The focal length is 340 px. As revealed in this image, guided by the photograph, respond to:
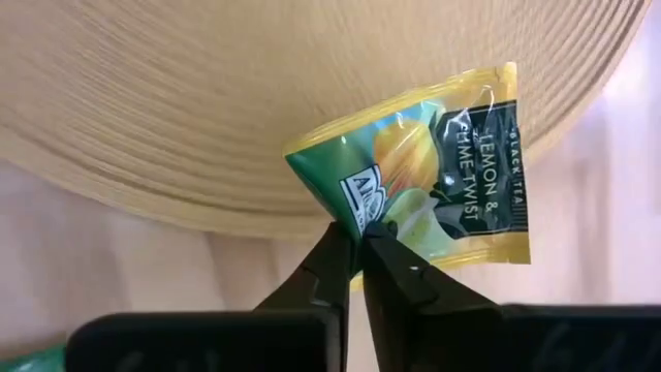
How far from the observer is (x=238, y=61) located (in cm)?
12.3

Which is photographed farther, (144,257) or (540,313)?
(144,257)

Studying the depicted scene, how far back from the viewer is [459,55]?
0.482ft

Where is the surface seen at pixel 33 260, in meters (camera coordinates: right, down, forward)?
(-0.100, 0.026, 0.113)

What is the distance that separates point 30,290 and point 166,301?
43mm

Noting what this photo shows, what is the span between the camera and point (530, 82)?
0.160 metres

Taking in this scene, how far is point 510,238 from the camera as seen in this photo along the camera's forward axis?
116 millimetres

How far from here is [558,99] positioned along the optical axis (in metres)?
0.166

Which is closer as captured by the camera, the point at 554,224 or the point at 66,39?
the point at 66,39

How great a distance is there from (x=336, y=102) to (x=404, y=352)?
0.097m

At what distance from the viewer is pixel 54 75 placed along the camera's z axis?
0.108m

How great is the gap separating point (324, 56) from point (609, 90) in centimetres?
15.2

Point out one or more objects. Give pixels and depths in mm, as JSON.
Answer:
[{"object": "green-and-yellow lemon tea sachet", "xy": [434, 180], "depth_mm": 111}]

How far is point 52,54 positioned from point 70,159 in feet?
0.112

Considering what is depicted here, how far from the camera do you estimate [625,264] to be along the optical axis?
194 millimetres

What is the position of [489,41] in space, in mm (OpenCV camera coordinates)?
(72, -64, 150)

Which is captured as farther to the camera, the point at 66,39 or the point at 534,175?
the point at 534,175

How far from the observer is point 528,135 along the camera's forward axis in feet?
0.533
